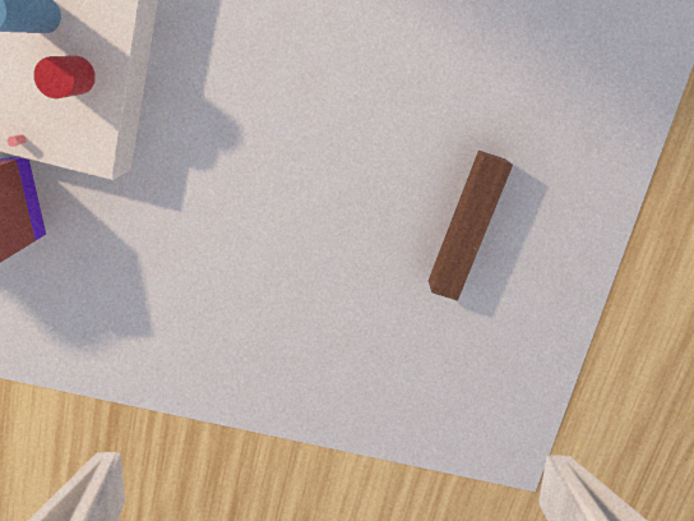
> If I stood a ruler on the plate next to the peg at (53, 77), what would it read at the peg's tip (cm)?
about 2.2 cm
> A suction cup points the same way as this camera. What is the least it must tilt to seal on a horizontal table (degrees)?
about 18°
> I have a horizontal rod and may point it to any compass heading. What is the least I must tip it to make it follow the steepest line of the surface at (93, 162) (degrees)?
about 0°
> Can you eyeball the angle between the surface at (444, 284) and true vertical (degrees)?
about 89°
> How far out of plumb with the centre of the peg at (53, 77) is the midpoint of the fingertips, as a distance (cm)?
about 13.1 cm
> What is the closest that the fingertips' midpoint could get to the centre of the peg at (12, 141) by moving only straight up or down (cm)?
about 14.4 cm
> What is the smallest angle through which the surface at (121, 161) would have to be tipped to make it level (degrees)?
about 90°
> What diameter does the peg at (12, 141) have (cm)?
about 0.4 cm
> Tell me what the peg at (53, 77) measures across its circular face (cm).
about 1.6 cm
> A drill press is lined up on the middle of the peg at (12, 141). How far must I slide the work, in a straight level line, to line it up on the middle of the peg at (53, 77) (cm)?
about 3.7 cm
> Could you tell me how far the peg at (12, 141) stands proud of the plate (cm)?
about 0.8 cm
